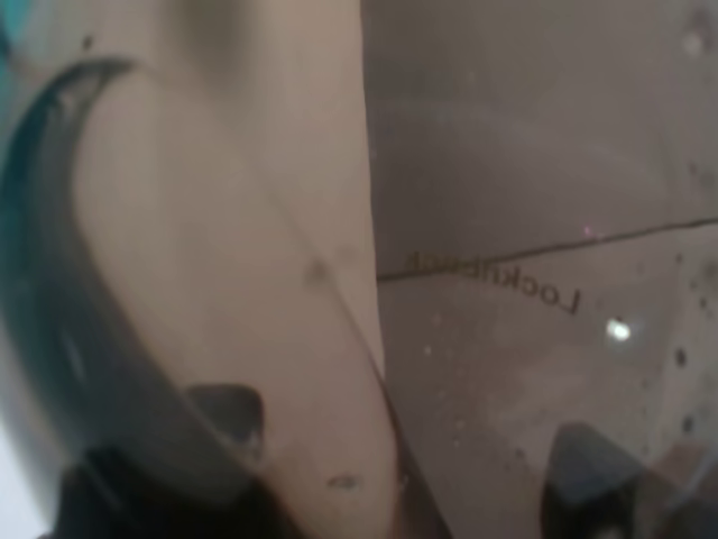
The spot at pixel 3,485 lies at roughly 0.171m from the camera.
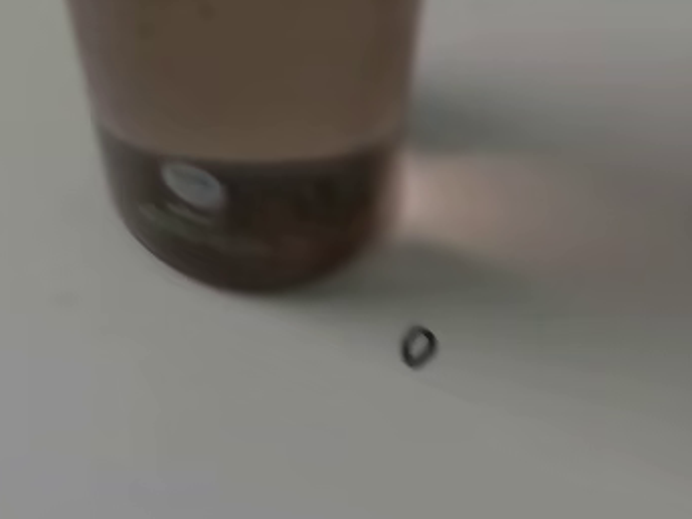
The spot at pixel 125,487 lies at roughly 0.240m from the camera.
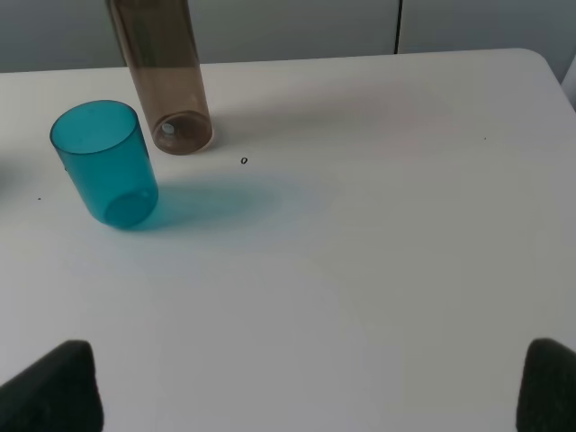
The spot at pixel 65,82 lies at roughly 0.633m from the camera.
